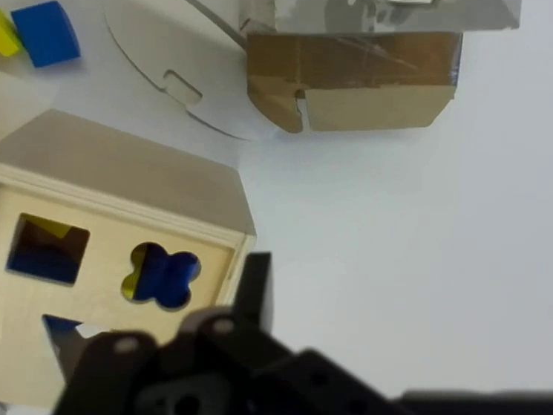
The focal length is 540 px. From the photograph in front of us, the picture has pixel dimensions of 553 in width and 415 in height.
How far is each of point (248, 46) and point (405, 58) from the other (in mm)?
110

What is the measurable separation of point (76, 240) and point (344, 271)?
0.244 metres

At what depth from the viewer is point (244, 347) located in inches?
4.28

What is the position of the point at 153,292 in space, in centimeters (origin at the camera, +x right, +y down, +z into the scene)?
(-6.8, 4.7, 31.0)

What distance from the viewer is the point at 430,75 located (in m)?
0.384

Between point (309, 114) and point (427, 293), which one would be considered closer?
point (309, 114)

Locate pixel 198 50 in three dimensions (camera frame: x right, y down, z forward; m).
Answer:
(-0.055, -0.113, 0.397)

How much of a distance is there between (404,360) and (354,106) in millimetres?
269

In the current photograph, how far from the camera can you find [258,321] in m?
0.126

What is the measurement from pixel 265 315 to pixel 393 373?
1.420ft

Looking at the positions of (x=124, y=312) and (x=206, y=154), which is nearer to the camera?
(x=124, y=312)

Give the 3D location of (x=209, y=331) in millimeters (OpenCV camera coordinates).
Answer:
(-14, 26, 114)

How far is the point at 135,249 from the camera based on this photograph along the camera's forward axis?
30.8 centimetres

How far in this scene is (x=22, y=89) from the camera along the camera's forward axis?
0.389m

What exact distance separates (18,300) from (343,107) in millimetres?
238

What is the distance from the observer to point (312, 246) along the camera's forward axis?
1.534ft

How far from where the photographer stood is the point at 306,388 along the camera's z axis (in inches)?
3.49

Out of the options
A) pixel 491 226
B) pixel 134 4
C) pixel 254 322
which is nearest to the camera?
pixel 254 322

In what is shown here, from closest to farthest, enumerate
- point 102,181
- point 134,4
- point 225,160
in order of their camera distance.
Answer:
1. point 102,181
2. point 134,4
3. point 225,160

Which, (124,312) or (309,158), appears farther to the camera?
(309,158)

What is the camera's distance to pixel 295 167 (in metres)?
0.441

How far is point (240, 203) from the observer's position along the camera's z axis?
353mm
